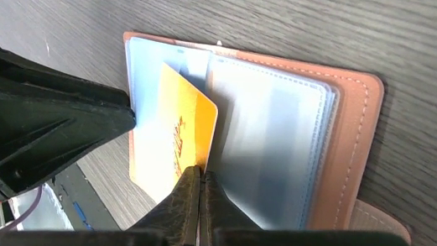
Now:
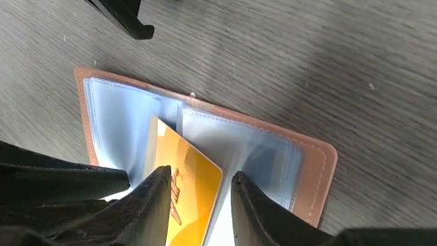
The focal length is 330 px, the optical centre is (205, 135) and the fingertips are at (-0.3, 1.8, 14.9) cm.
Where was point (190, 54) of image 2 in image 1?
out of view
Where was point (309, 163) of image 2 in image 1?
[347, 104]
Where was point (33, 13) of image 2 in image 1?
out of view
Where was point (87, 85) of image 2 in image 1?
[127, 47]
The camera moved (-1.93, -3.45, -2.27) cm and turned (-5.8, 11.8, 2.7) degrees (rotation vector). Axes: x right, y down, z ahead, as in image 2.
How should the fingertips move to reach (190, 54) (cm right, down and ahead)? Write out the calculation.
Same point in image 1: out of view, so can't triangulate
Estimated depth ≈ 15.4 cm
Right of the camera = (x - centre x) · depth / focal length = (190 - 205) · 15.4 / 330 = -0.7 cm
Down from the camera = (y - centre y) · depth / focal length = (54 - 135) · 15.4 / 330 = -3.8 cm
Offset = (right, down, depth) - fingertips = (-0.7, -3.8, 15.4) - (-0.3, 1.8, 14.9) = (-0.4, -5.6, 0.5) cm
Would the fingertips close on that exact spot? no
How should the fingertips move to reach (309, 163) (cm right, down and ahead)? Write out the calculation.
Same point in image 1: (347, 104)
Lens distortion: small
Corrected for the turn = (347, 104) rotated by (5.8, -11.8, -2.7) degrees = (271, 68)
Disparity in y = 68 - 163 = -95 px
Pixels from centre = 68 - 135 = -67 px
Depth = (focal length · move down - pixels from centre · move ahead) / disparity = (330 · (-3.45) - (-67) · (-2.27)) / (-95) = (-1138.5 - 152.09) / (-95) = -1290.59 / (-95) = 13.6 cm
Right of the camera = (x - centre x) · depth / focal length = (309 - 205) · 13.6 / 330 = 4.3 cm
Down from the camera = (y - centre y) · depth / focal length = (163 - 135) · 13.6 / 330 = 1.2 cm
Offset = (right, down, depth) - fingertips = (4.3, 1.2, 13.6) - (-0.3, 1.8, 14.9) = (4.6, -0.6, -1.3) cm
Would the fingertips close on that exact spot? maybe
